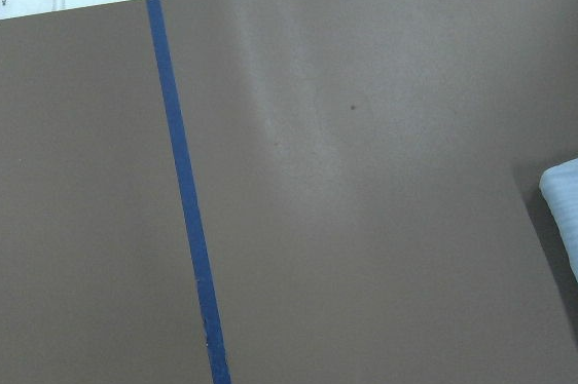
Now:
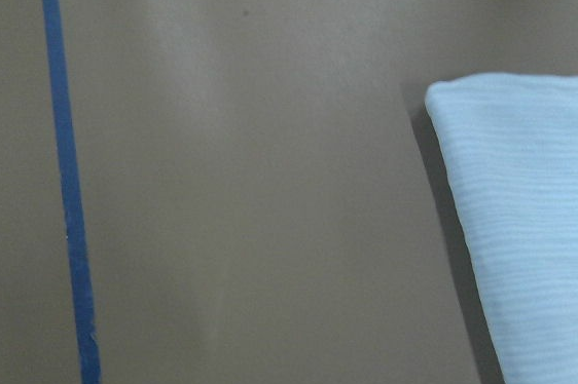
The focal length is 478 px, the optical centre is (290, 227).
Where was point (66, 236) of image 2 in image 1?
[206, 344]
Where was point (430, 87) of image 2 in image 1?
[545, 172]
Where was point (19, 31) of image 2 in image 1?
[147, 144]
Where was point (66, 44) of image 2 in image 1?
[191, 154]
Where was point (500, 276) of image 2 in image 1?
out of view
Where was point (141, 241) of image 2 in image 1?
[275, 345]
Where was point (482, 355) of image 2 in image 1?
out of view
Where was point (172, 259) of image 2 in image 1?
[306, 362]
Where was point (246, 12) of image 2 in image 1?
[354, 108]
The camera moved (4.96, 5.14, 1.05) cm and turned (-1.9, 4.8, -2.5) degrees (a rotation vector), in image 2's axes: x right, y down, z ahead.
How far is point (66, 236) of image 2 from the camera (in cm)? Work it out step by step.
In image 1: (206, 344)
Lens distortion: small
Without the rotation = (206, 344) rotated by (1.9, -4.8, 2.5) degrees = (160, 325)
Disparity in x = 160 − 66 = 94 px
Pixels from centre = 160 − 290 = -130 px
Depth = (focal length × move right − pixels from centre × move ahead) ÷ disparity = (478 × 4.96 − (-130) × 1.05) ÷ 94 = (2370.88 − (-136.5)) ÷ 94 = 2507.38 ÷ 94 = 26.7 cm
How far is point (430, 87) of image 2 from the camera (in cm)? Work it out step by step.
In image 1: (545, 172)
Lens distortion: small
Without the rotation = (545, 172) rotated by (1.9, -4.8, 2.5) degrees = (499, 168)
Disparity in y = 168 − 87 = 81 px
Pixels from centre = 168 − 227 = -59 px
Depth = (focal length × move down − pixels from centre × move ahead) ÷ disparity = (478 × 5.14 − (-59) × 1.05) ÷ 81 = (2456.92 − (-61.95)) ÷ 81 = 2518.87 ÷ 81 = 31.1 cm
